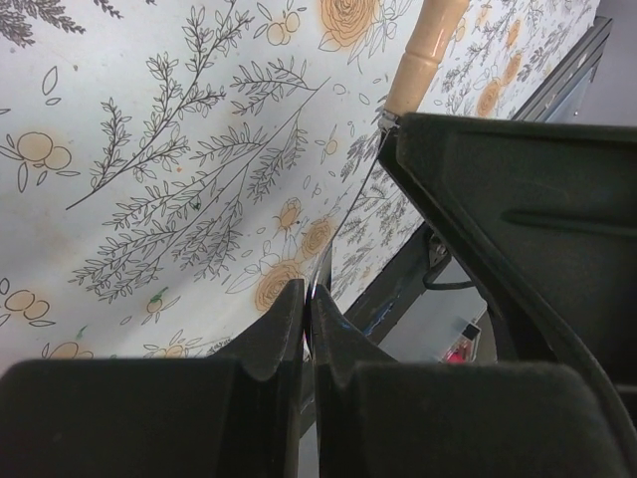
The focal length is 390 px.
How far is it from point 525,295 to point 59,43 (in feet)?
0.506

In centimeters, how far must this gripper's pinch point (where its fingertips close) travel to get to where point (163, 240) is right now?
7.6

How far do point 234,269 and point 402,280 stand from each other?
24.2 centimetres

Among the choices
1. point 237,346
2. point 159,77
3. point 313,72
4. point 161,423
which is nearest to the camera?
point 161,423

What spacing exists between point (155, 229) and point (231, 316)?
3.46 inches

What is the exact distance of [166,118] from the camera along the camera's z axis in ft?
0.506

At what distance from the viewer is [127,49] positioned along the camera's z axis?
133 millimetres

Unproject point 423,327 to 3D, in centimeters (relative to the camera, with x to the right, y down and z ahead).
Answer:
(16.7, 12.5, 57.8)

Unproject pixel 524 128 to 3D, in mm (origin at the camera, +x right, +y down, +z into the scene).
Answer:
(53, -28, 97)

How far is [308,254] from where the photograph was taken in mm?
270

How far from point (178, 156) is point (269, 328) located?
4.02 inches

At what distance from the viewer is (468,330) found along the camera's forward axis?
0.828 m

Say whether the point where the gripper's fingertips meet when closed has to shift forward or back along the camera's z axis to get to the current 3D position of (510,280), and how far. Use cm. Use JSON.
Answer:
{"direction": "back", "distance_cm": 4.7}

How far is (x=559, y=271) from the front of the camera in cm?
10.1

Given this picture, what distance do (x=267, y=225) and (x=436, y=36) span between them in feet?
0.477

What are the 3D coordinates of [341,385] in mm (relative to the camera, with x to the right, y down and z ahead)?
(3, 15, 40)

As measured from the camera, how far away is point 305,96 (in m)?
0.199

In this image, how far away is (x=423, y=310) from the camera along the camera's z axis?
53.7cm

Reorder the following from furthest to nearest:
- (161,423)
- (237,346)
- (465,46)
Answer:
(465,46) > (237,346) > (161,423)

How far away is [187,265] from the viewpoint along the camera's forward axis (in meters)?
0.199

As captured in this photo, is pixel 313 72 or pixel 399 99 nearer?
pixel 399 99

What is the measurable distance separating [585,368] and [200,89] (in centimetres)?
16.0

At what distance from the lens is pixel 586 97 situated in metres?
0.585

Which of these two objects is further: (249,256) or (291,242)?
(291,242)

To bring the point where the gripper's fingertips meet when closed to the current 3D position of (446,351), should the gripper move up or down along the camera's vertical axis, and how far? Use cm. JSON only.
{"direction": "down", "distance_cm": 20.5}

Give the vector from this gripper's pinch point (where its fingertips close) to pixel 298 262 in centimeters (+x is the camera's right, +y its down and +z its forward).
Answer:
(-0.7, -0.5, 11.7)

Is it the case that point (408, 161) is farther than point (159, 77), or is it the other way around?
point (159, 77)
